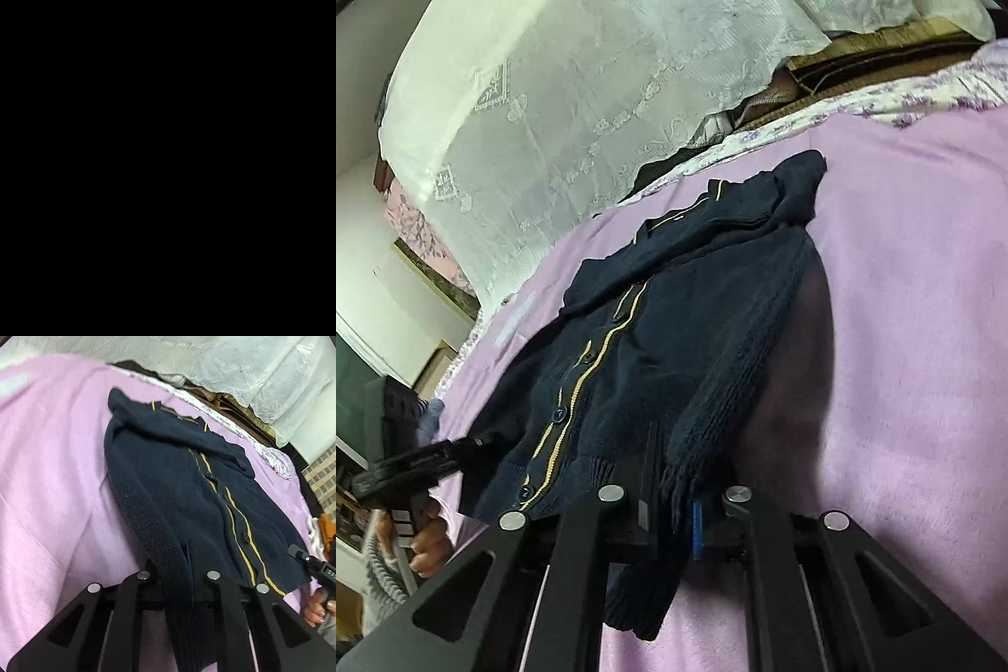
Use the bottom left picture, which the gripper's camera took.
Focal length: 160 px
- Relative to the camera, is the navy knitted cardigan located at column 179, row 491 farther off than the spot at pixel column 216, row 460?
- no
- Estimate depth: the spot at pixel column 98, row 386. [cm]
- Roughly 26.1 centimetres.
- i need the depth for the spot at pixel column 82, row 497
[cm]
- 12.3 centimetres.
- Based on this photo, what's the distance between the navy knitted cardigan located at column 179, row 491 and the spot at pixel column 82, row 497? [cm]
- Roughly 10.3 centimetres.
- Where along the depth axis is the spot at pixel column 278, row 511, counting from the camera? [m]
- It's 0.249 metres away.
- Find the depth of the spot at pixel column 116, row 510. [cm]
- 13.2 centimetres, roughly.
